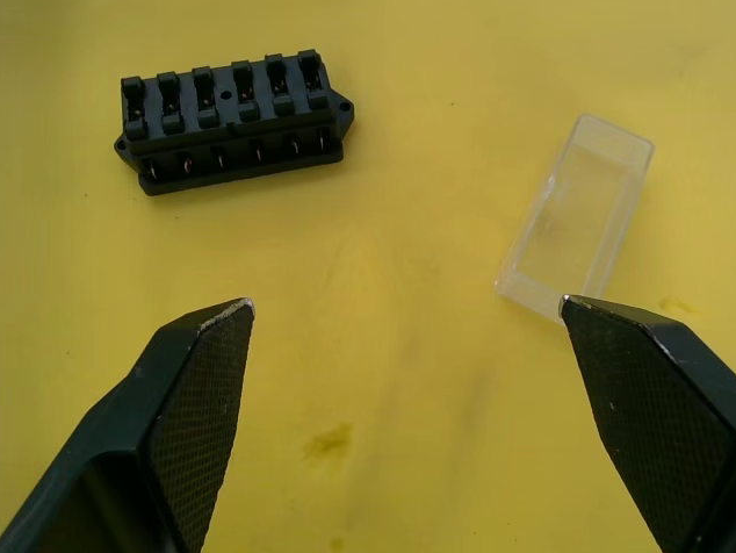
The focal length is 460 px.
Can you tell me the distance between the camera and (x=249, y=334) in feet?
0.33

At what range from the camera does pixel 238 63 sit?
19.7cm

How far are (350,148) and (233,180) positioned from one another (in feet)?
0.19

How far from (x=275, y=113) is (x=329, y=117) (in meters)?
0.02

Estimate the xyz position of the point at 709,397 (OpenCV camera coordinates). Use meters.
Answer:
(0.047, 0.017, 0.061)

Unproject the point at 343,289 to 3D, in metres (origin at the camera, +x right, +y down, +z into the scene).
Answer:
(-0.010, 0.006, 0.191)

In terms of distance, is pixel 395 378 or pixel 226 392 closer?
pixel 226 392

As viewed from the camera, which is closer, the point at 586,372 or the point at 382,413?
the point at 586,372

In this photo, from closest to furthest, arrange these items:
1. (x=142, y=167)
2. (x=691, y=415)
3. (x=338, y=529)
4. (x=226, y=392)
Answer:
(x=691, y=415)
(x=226, y=392)
(x=338, y=529)
(x=142, y=167)

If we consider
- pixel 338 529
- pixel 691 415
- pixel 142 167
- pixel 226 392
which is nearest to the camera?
pixel 691 415

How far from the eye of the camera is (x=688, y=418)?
0.208 feet

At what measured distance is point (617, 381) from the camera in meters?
0.08

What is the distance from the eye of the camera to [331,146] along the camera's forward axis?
21.1 centimetres

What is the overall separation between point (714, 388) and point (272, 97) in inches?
7.31

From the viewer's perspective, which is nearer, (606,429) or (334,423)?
(606,429)

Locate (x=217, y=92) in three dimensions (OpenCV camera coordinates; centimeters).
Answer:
(-6.6, -8.0, 19.6)

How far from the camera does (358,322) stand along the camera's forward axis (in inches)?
7.30

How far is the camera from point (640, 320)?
7.7cm

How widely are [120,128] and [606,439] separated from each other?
0.24m

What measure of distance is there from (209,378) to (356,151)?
167 millimetres

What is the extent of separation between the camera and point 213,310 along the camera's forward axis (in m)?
0.09

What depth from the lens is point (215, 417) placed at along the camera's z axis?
0.254 ft

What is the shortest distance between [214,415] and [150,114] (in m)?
0.16
